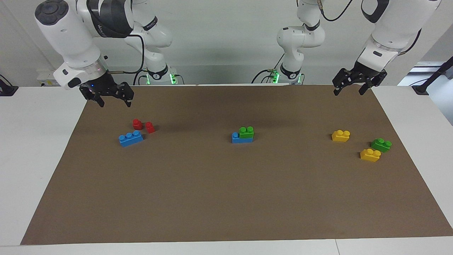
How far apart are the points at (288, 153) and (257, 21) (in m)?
1.083
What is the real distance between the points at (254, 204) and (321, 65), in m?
1.574
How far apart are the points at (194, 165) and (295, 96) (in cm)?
66.6
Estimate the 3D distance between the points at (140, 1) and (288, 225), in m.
1.108
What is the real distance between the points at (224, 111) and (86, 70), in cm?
67.7
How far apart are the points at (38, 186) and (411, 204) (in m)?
1.516
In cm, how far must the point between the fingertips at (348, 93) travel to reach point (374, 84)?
7.8
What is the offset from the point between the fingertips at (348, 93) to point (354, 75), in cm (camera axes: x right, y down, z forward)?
-2.6, -4.0, -8.3
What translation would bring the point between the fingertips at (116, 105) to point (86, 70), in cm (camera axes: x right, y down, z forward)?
2.3, -6.8, -19.6
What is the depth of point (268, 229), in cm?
80.8
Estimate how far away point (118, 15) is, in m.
0.535
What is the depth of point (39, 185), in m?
0.885
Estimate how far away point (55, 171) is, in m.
0.921
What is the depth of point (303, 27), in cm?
112.0
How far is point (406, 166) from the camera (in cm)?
97.3
